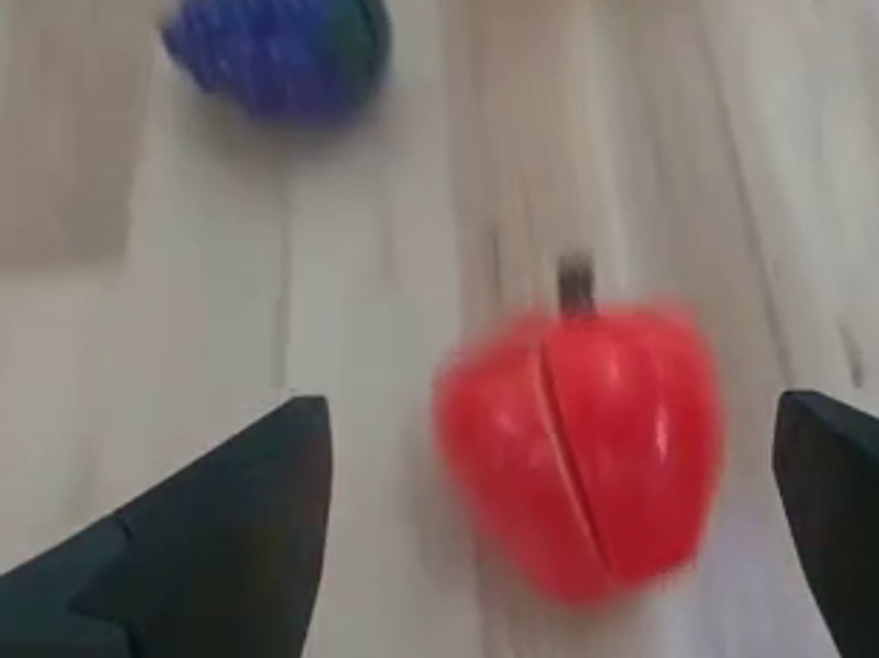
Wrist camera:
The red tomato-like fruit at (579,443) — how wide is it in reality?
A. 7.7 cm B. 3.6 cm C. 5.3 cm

C

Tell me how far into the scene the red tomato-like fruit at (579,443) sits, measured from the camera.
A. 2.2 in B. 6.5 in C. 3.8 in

B

